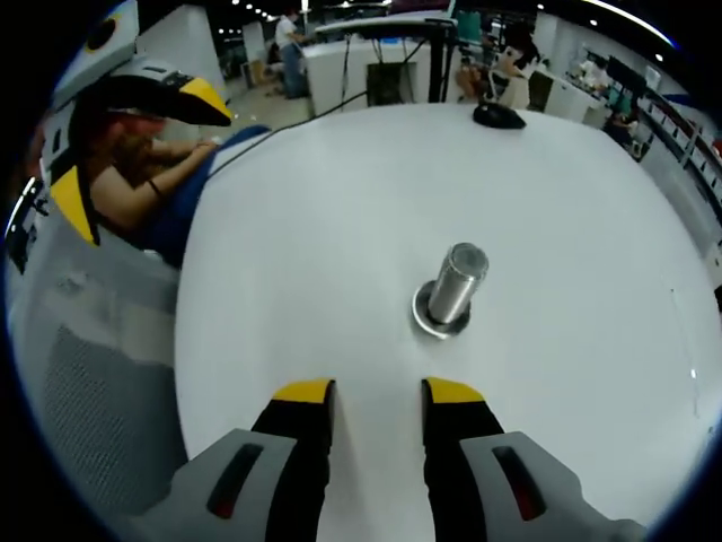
**What's nearer the camera in this picture, pixel column 568, row 195 or pixel column 516, row 242?
A. pixel column 516, row 242
B. pixel column 568, row 195**
A

**Which object has the greater depth, pixel column 367, row 273 or pixel column 475, row 124?
A. pixel column 367, row 273
B. pixel column 475, row 124**
B

**How far away does pixel column 563, row 225 sit from the point where this was shot?
A. 0.115 m
B. 0.184 m
C. 0.296 m
D. 0.474 m**
B

**Pixel column 449, row 95 or pixel column 538, row 443: which one is nearer the camera?
A. pixel column 538, row 443
B. pixel column 449, row 95**
A

**Please determine how far apart pixel column 568, row 195 and pixel column 367, row 273 are.
A. 0.170 m
B. 0.067 m
C. 0.107 m
D. 0.271 m**
D

